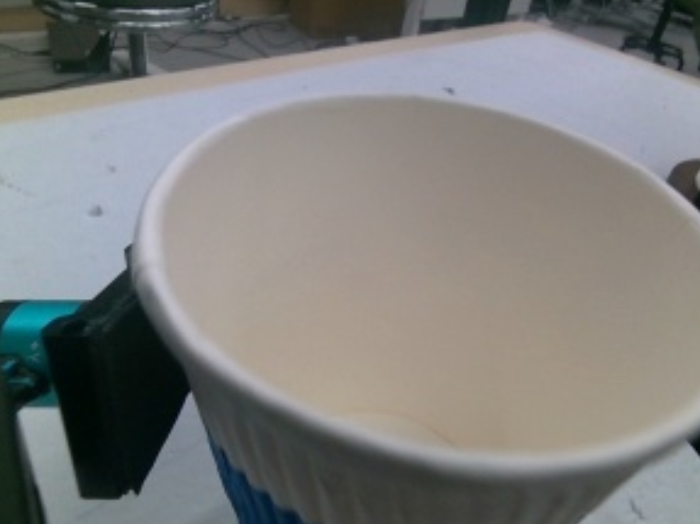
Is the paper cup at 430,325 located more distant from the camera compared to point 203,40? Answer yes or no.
no
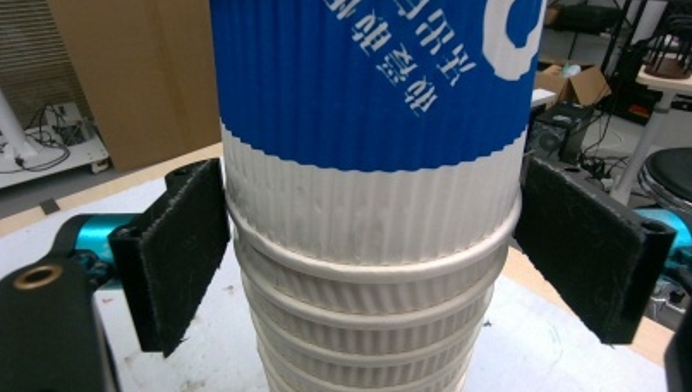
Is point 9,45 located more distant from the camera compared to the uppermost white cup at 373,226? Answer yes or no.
yes
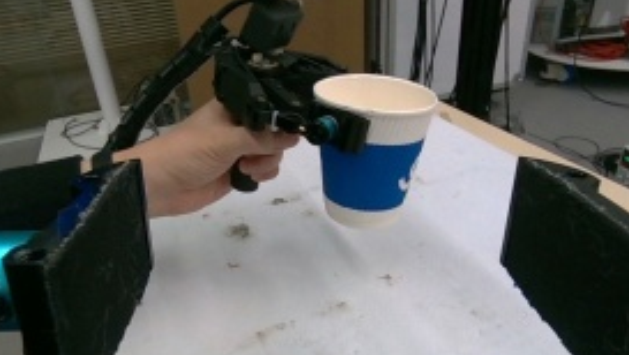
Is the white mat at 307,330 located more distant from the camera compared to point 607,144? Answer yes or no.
no
